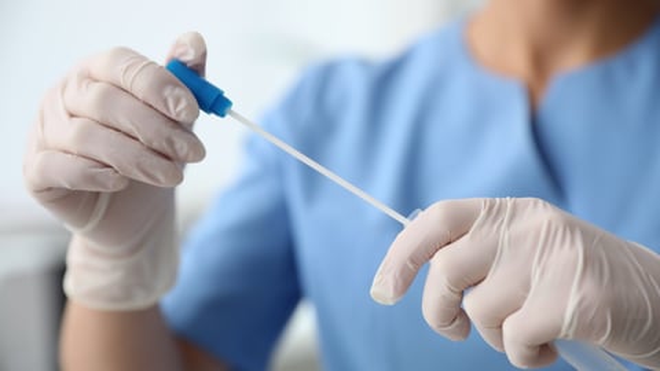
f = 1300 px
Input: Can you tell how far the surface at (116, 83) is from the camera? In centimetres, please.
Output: I'd say 82.3 centimetres.
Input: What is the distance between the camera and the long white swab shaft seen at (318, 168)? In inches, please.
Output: Looks like 31.1 inches.
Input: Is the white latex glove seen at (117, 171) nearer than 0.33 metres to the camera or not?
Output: No.
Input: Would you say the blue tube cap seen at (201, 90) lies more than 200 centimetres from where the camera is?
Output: No.
